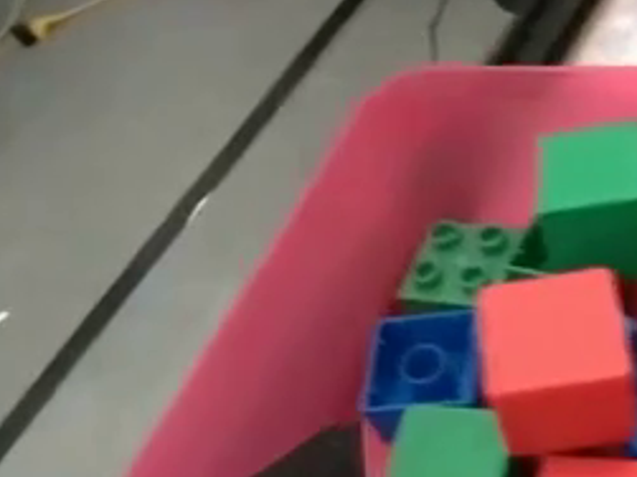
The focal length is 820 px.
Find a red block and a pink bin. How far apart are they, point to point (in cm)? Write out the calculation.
Red block: at (554, 336), depth ≈ 18.0 cm
Pink bin: at (430, 163), depth ≈ 26.1 cm
Gap in the image plane ≈ 6.0 cm
Depth gap = 26.1 - 18.0 = 8.1 cm
Distance = √(gap in the image plane² + depth gap²) = √(6.0² + 8.1²) = 10.1 cm
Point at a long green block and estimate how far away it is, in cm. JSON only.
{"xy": [600, 209], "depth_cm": 20.8}
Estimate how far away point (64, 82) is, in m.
2.372
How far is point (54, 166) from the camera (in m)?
2.105
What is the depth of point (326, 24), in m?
2.111
